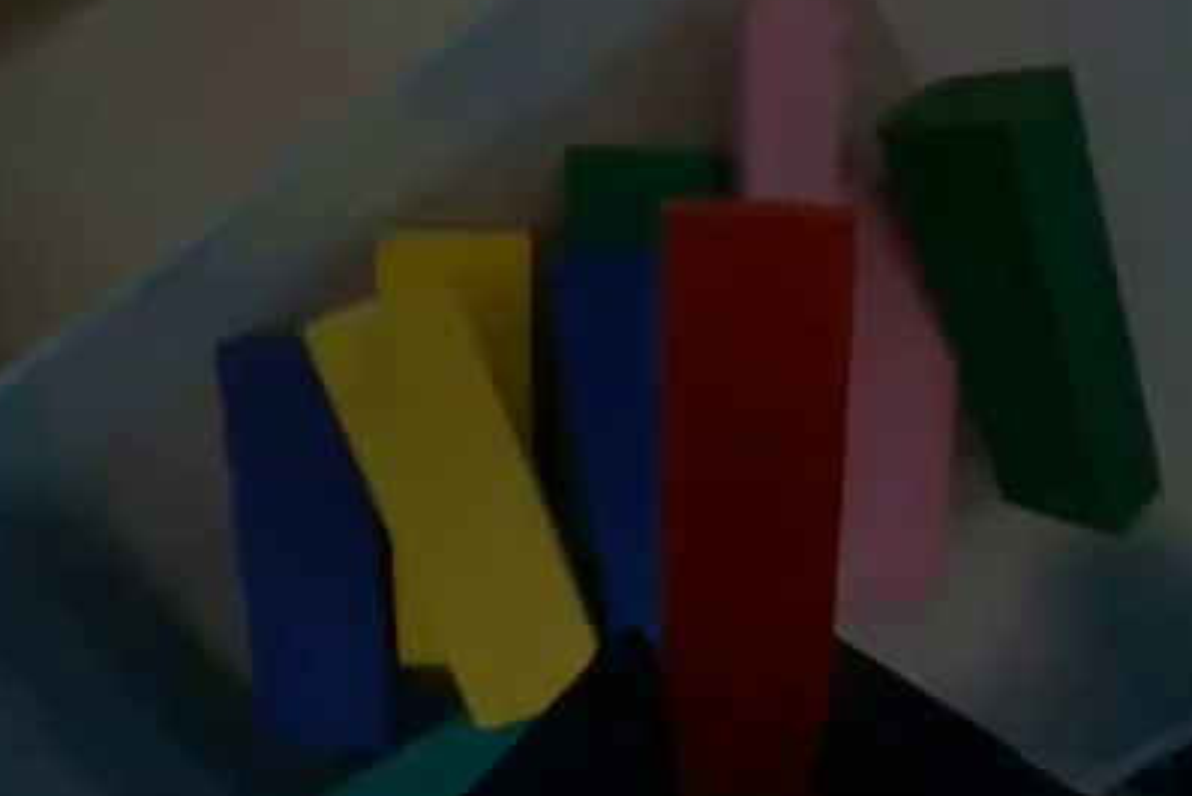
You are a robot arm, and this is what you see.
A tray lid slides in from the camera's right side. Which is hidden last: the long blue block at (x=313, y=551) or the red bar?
the long blue block
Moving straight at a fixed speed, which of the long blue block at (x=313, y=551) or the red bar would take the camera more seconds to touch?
the long blue block
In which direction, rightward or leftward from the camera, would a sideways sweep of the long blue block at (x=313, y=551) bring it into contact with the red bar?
rightward
